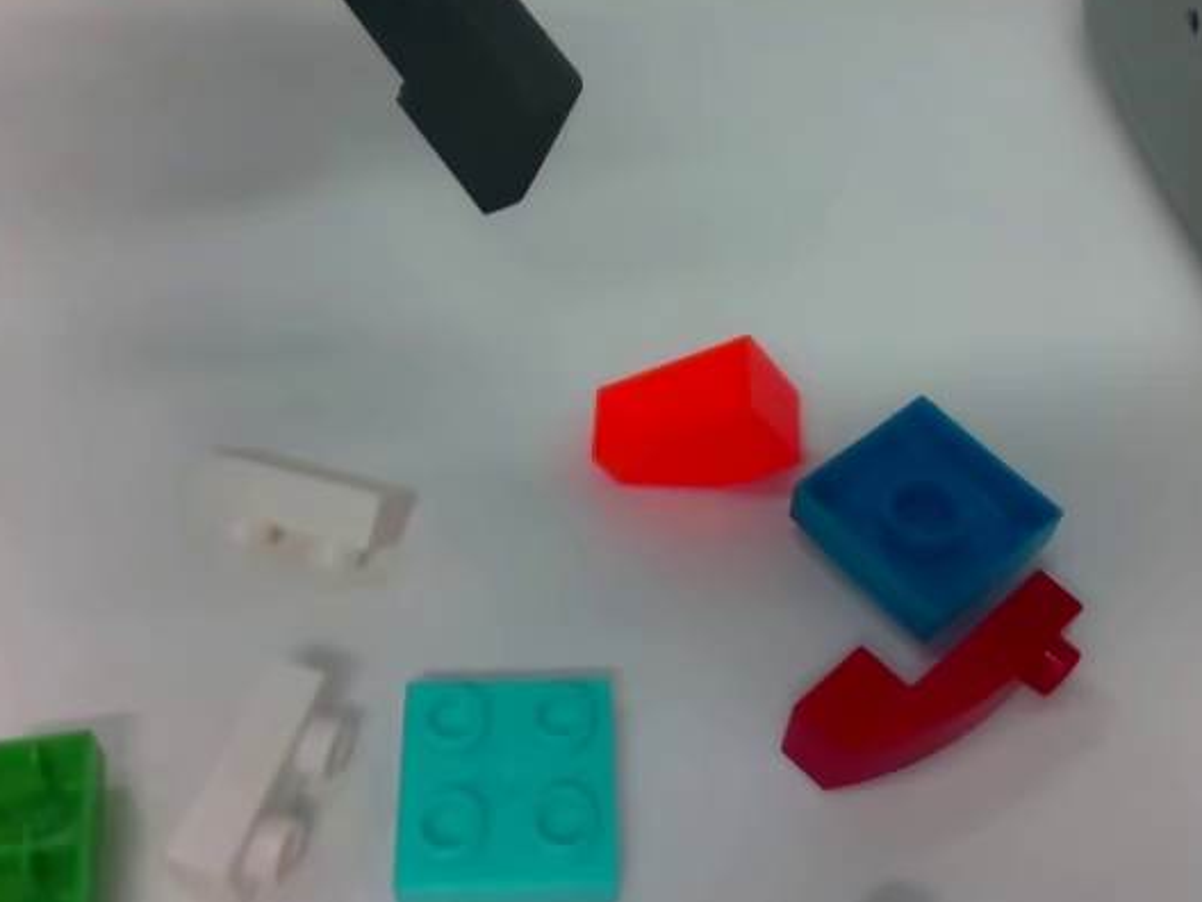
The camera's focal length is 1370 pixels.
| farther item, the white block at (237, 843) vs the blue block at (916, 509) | the blue block |
